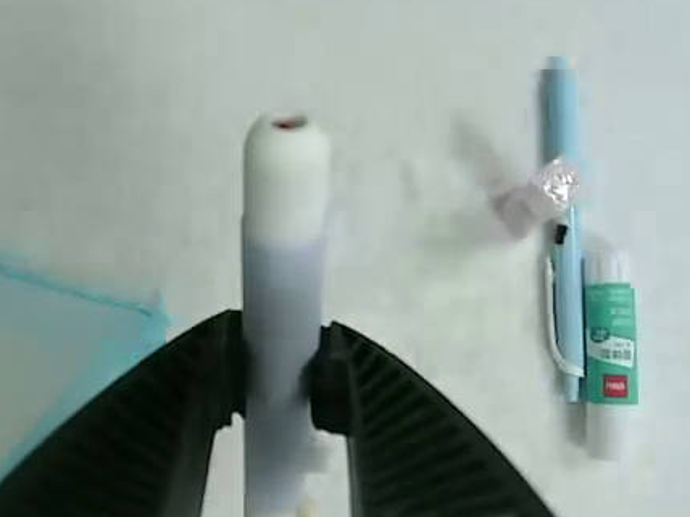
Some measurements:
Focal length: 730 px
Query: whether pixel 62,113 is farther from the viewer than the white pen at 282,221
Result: Yes.
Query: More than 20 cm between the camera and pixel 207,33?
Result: Yes.
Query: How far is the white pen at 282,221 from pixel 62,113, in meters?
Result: My estimate is 0.247 m.
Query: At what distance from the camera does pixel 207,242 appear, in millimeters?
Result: That's 324 mm.
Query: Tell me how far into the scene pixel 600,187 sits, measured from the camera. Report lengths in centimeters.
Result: The camera is 33.2 cm from pixel 600,187.
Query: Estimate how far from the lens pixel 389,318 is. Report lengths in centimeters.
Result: The depth is 31.7 cm.
